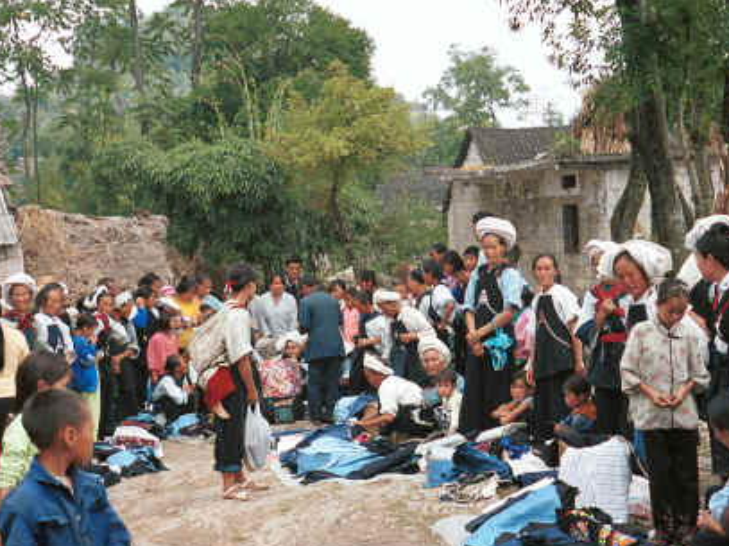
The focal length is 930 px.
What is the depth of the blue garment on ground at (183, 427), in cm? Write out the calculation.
Edge pixels: (165, 428), (200, 423)
Real size ≈ 40.8 cm
Apparent size = √((200 − 165)² + (428 − 423)²) = 35 px
Depth = focal length × real size / apparent size = 930 × 40.8 / 35 = 1084.1 cm
